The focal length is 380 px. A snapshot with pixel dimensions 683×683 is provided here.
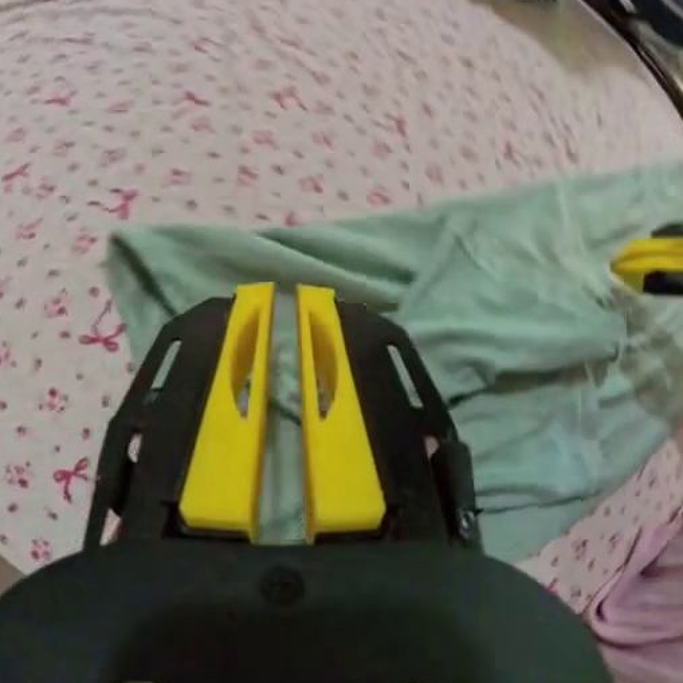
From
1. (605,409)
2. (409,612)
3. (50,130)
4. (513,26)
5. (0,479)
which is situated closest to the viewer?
(409,612)

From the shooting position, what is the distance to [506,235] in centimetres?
24.8

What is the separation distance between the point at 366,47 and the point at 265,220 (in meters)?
0.209

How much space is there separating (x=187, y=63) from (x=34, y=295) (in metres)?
0.206

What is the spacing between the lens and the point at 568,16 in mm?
436

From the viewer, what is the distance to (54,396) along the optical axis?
15.9 cm

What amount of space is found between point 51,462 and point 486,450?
232 millimetres

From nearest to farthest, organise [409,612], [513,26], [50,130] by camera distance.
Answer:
[409,612] < [50,130] < [513,26]

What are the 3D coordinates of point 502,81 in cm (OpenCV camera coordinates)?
(17.3, -25.3, 30.8)

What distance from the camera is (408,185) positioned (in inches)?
9.54

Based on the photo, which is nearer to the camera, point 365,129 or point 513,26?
point 365,129

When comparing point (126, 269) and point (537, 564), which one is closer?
point (126, 269)

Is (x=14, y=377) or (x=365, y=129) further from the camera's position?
(x=365, y=129)

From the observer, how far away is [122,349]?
17.4cm

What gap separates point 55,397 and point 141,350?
5.4 centimetres

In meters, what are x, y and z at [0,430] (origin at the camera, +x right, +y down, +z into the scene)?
(-0.176, 0.054, 0.146)

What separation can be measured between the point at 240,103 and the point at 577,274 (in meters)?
0.279

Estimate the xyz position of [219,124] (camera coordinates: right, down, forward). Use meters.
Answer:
(-0.079, -0.145, 0.216)

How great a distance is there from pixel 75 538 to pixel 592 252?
399 mm

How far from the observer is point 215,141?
21.3 centimetres

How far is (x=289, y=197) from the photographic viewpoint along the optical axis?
0.712ft

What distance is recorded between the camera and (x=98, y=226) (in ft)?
0.598

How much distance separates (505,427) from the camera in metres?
0.211
